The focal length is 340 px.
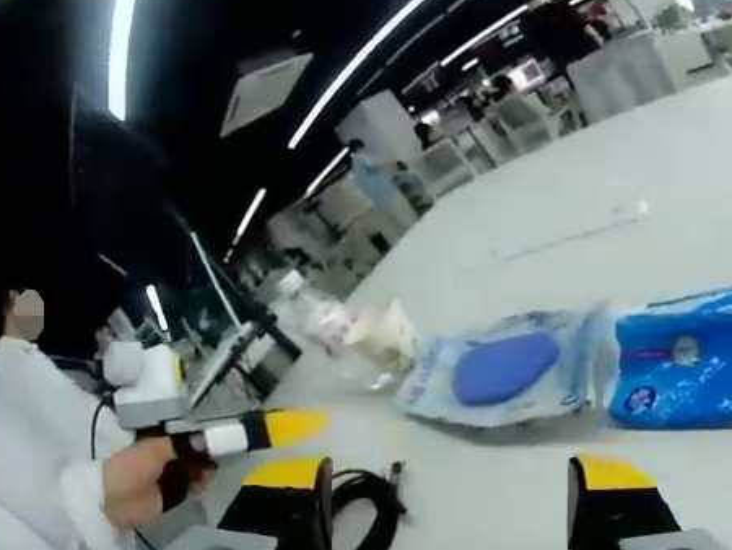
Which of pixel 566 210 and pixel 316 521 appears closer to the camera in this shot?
pixel 316 521

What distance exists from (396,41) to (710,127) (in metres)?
5.307

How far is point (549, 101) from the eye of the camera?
244.9 centimetres

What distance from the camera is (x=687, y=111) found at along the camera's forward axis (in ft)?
1.284

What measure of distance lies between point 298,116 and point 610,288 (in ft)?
16.888

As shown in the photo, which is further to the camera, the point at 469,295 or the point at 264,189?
the point at 264,189

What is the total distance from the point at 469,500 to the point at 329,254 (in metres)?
5.195

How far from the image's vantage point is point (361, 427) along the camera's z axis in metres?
0.375

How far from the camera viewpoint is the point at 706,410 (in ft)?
0.339

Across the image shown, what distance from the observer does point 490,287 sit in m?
0.425

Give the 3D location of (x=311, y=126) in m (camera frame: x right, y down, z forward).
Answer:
(-0.939, -2.313, 5.022)

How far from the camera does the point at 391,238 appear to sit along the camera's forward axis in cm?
495.2

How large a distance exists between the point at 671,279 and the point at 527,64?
341.4 cm

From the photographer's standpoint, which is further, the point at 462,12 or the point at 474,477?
the point at 462,12

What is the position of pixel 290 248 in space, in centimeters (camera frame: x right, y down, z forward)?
(-121.3, -43.4, 540.3)

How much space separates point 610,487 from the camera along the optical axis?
0.062m

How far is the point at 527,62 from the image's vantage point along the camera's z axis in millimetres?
2613
